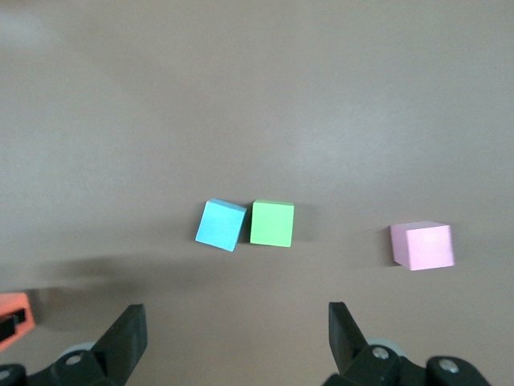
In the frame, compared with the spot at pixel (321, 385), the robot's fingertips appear higher.
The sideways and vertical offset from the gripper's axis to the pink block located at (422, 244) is 250 millimeters right and 46 millimeters down.
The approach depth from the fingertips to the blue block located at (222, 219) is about 291 millimeters.
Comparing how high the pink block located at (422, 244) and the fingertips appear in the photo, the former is higher.
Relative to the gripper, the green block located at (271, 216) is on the right.
